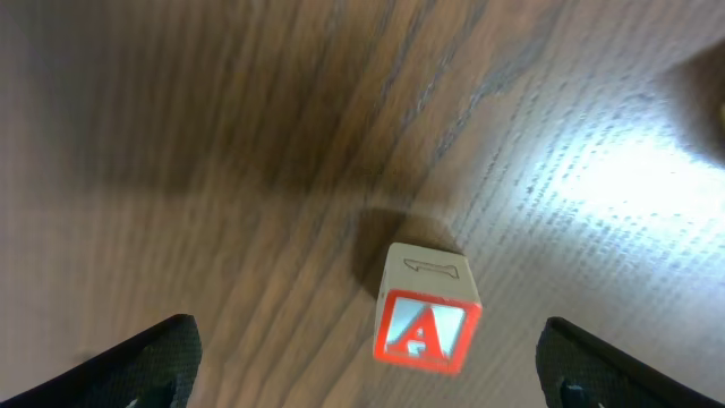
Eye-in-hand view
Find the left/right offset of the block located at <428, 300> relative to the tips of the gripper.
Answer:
right by 2.0 cm
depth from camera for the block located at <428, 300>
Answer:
11.2 cm
